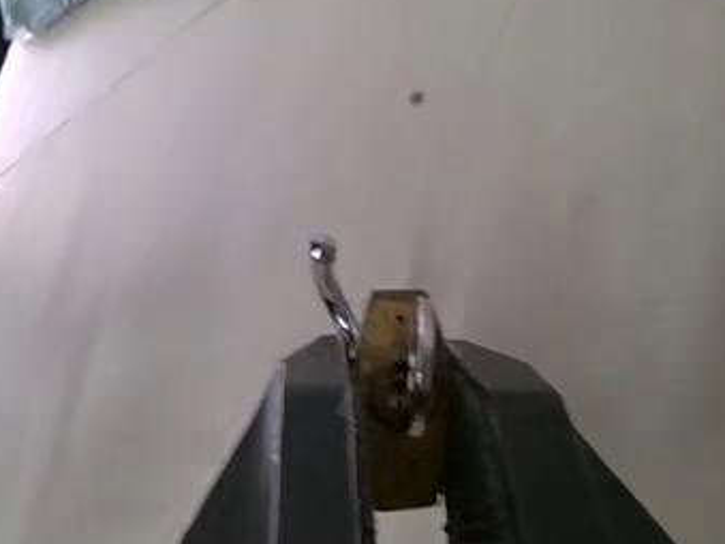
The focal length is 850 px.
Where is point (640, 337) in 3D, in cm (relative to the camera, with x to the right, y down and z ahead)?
(3.6, 0.9, 11.3)

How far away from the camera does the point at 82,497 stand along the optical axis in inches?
8.81

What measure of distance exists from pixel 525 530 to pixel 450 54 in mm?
123

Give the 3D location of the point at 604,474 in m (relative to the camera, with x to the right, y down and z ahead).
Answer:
(0.021, 0.018, 0.076)

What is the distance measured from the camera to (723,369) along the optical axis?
4.07 inches

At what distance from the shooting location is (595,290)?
0.12m

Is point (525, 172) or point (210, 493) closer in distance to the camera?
point (210, 493)

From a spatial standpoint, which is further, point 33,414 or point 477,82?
point 33,414

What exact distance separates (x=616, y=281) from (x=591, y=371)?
1.3cm

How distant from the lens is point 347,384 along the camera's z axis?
0.268 ft

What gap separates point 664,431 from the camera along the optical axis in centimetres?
10.5

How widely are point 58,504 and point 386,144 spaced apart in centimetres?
14.3

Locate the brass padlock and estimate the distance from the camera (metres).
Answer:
(398, 328), 0.098 metres

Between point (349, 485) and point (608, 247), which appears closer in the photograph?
point (349, 485)

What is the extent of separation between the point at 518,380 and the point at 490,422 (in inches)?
0.42

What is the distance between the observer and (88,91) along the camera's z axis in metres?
0.38

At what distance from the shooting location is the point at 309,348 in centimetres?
9.0

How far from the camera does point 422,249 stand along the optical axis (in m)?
0.15
